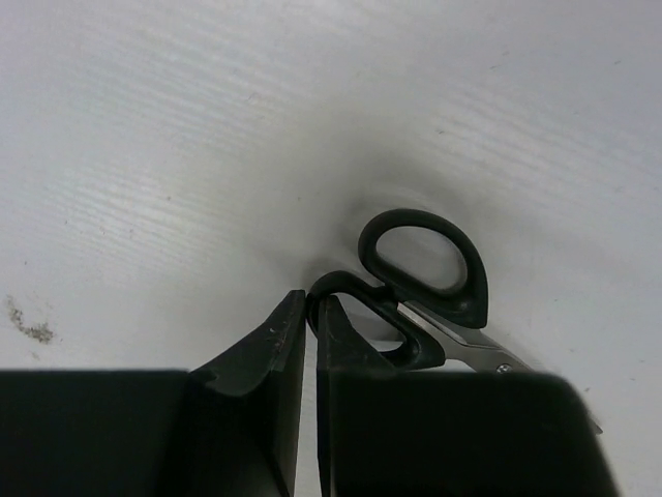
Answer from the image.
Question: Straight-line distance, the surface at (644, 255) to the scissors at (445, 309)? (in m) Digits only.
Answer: 0.081

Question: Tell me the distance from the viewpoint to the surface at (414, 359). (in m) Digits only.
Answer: 0.156

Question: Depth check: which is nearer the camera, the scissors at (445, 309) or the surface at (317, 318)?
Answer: surface at (317, 318)

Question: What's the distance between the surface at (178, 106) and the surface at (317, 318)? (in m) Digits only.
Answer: 0.079

